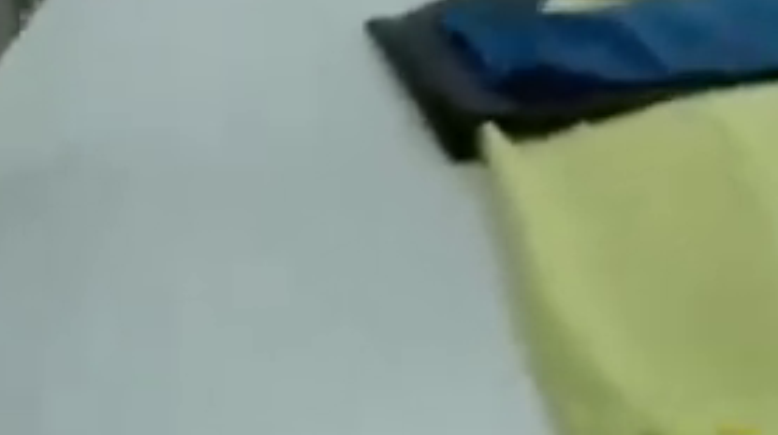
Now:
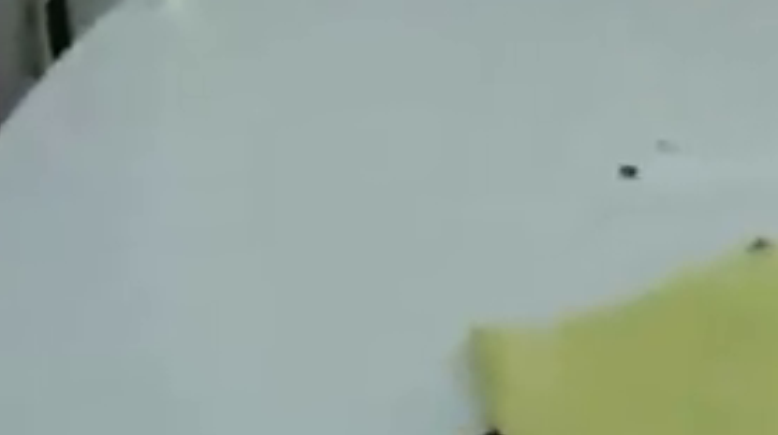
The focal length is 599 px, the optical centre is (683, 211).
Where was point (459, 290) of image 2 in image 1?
out of view
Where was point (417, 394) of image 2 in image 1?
[349, 2]
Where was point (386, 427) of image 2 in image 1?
[333, 11]
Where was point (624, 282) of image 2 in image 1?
out of view
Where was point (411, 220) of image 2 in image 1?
out of view
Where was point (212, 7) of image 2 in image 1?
out of view
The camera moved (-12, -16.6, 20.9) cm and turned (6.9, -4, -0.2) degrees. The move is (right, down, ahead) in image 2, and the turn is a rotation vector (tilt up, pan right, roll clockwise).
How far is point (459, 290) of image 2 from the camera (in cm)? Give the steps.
Match in image 1: out of view, so can't triangulate
Depth ≈ 22.2 cm
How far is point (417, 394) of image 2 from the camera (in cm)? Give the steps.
Match in image 1: (349, 2)
Lens distortion: too large to triangulate
Depth ≈ 18.1 cm
